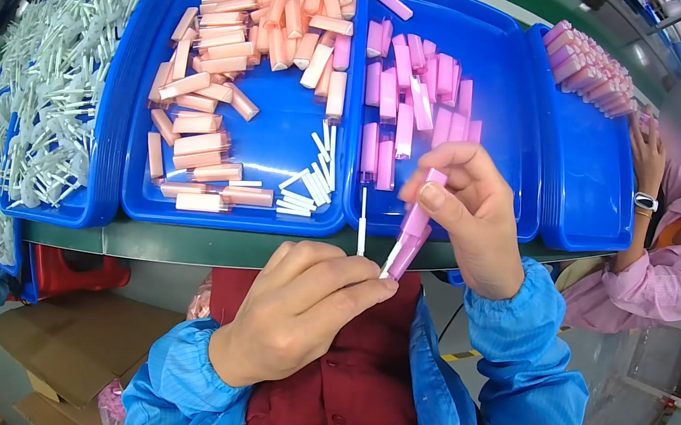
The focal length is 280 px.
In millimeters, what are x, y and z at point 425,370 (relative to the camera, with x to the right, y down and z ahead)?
(83, 157, 239)

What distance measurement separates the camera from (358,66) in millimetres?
255

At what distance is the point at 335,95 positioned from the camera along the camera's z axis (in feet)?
0.88

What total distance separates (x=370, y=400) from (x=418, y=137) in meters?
0.26

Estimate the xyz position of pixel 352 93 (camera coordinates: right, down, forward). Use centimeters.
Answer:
(1.1, -11.5, 25.5)

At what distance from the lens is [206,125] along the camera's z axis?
0.24 m

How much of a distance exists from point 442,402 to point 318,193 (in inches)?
8.86

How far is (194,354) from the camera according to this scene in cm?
20.1

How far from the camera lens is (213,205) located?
0.25m

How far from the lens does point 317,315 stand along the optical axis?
0.15 meters

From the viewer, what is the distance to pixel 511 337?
0.721ft

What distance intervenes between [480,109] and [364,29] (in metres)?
0.20

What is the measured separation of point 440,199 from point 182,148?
0.23 meters

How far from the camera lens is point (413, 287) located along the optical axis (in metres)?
0.49

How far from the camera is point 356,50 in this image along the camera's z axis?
0.840ft

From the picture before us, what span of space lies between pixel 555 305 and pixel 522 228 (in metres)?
0.14

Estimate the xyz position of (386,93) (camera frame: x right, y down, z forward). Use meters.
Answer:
(0.046, -0.121, 0.266)
